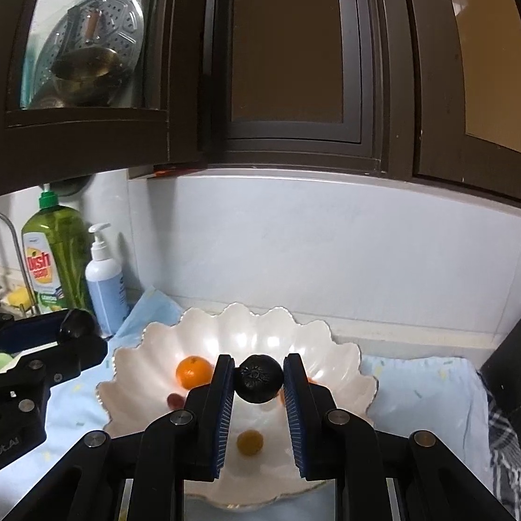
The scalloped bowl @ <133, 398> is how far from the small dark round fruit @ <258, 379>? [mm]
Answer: 233 millimeters
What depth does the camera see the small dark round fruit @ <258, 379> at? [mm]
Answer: 114 millimeters
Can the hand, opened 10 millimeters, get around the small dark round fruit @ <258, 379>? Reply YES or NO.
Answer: NO
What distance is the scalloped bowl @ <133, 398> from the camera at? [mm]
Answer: 281 millimeters
